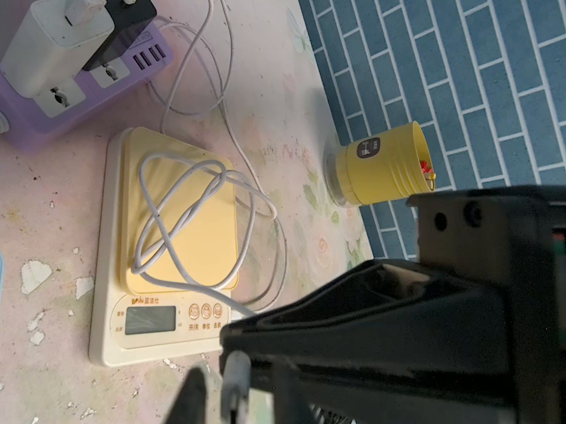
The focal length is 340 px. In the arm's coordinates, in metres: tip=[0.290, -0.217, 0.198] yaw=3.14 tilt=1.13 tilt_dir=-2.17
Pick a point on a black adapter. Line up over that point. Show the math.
Black adapter: at (133, 17)
Going straight down, the gripper lands at: (1, 345)
Gap right in the image: about 0.009 m
Gap up in the image: about 0.190 m
Image right, in the arm's axes = (cos(yaw), sin(yaw)) = (cos(3.14), sin(3.14)) = (-1.000, 0.002)
Image up, in the arm's axes = (-sin(yaw), cos(yaw)) = (-0.002, -1.000)
Move = gap right * image right + gap up * image up = 0.009 * (-1.000, 0.002) + 0.190 * (-0.002, -1.000) = (-0.009, -0.190) m
Target = tip + move = (0.290, -0.217) + (-0.009, -0.190) = (0.281, -0.407) m
Distance to move = sqrt((-0.009)^2 + (-0.190)^2) = 0.190 m
Lined up before moving (within 0.02 m)? 0.190 >= 0.02, so no
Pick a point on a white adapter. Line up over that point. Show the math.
White adapter: at (55, 44)
Going straight down, the gripper lands at: (1, 345)
Gap right in the image: about -0.034 m, after correcting for the viewing angle (in raw pixels, the point is right of the landing spot)
Gap up in the image: about 0.137 m
Image right, in the arm's axes = (cos(yaw), sin(yaw)) = (cos(3.14), sin(3.14)) = (-1.000, 0.002)
Image up, in the arm's axes = (-sin(yaw), cos(yaw)) = (-0.002, -1.000)
Move = gap right * image right + gap up * image up = -0.034 * (-1.000, 0.002) + 0.137 * (-0.002, -1.000) = (0.034, -0.137) m
Target = tip + move = (0.290, -0.217) + (0.034, -0.137) = (0.324, -0.354) m
Distance to move = sqrt(0.034^2 + (-0.137)^2) = 0.141 m
Lined up before moving (within 0.02 m)? 0.141 >= 0.02, so no
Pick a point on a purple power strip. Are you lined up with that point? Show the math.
Purple power strip: at (146, 57)
Going straight down, the gripper lands at: (1, 345)
Gap right in the image: about 0.052 m
Gap up in the image: about 0.211 m
Image right, in the arm's axes = (cos(yaw), sin(yaw)) = (cos(3.14), sin(3.14)) = (-1.000, 0.002)
Image up, in the arm's axes = (-sin(yaw), cos(yaw)) = (-0.002, -1.000)
Move = gap right * image right + gap up * image up = 0.052 * (-1.000, 0.002) + 0.211 * (-0.002, -1.000) = (-0.052, -0.211) m
Target = tip + move = (0.290, -0.217) + (-0.052, -0.211) = (0.238, -0.428) m
Distance to move = sqrt((-0.052)^2 + (-0.211)^2) = 0.217 m
Lined up (within 0.02 m)? 0.217 >= 0.02, so no
